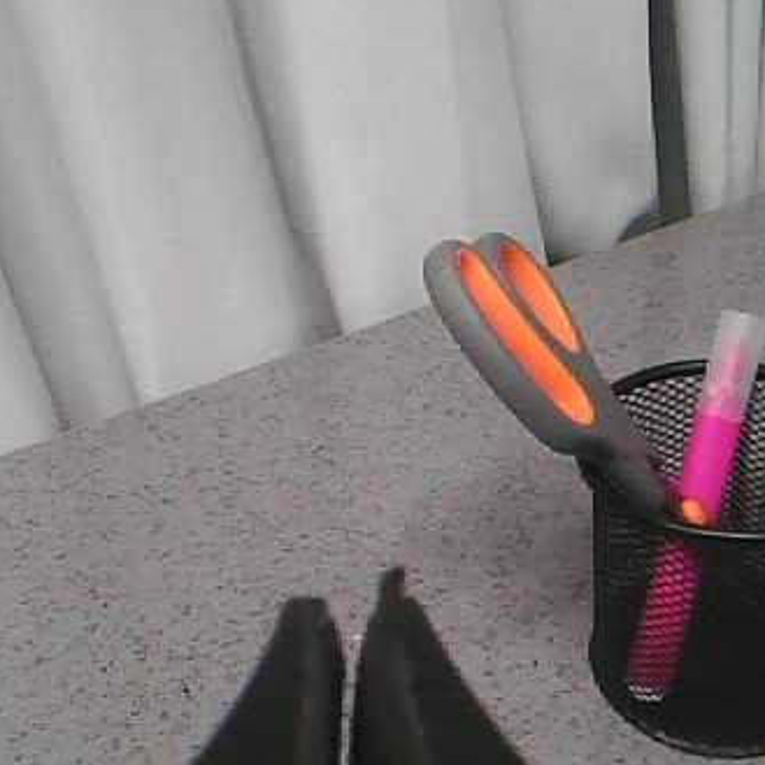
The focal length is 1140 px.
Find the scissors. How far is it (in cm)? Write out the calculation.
Position in the image: (496, 296)
Endpoints: (459, 240), (615, 485)
Apparent span = √((615 - 459)² + (485 - 240)²) = 290 px
True span ≈ 8.6 cm
Depth = focal length × true span / apparent span = 1140 × 8.6 / 290 = 33.8 cm
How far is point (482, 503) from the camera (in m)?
0.48
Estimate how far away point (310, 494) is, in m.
0.50
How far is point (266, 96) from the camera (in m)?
0.56
